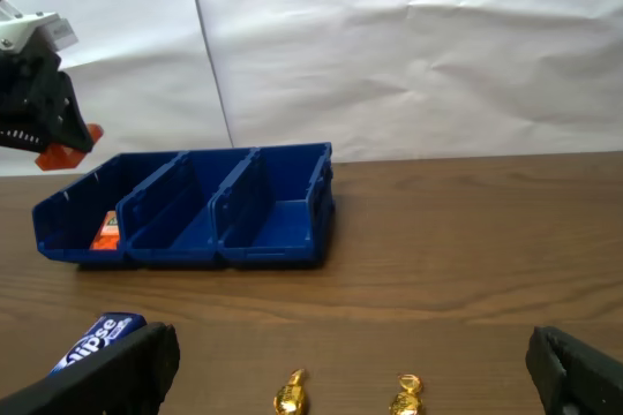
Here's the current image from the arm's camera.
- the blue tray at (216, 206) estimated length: 31.6 cm
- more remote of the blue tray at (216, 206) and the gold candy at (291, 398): the blue tray
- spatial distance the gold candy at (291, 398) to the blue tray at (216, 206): 19.8 cm
